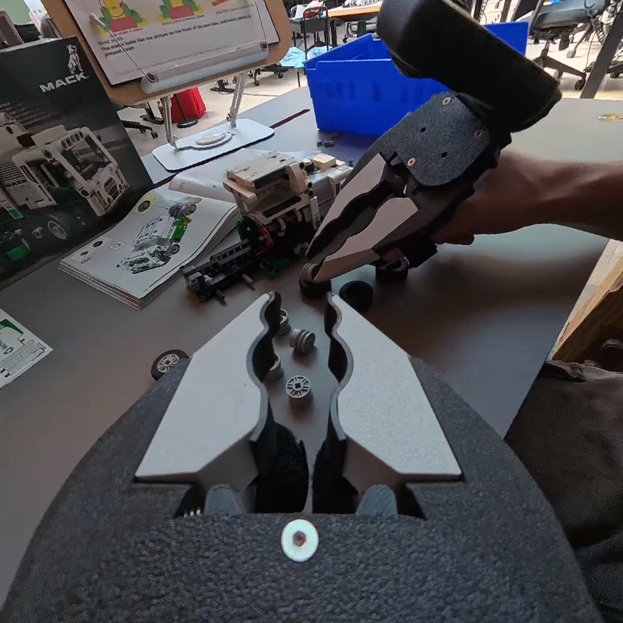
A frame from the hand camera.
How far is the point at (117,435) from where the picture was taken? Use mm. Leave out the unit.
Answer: 68
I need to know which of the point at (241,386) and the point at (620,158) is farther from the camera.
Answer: point at (620,158)
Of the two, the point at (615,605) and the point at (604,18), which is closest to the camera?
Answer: point at (615,605)
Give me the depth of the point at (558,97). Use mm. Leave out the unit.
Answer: 191
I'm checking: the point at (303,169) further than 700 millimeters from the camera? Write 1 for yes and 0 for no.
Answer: 0
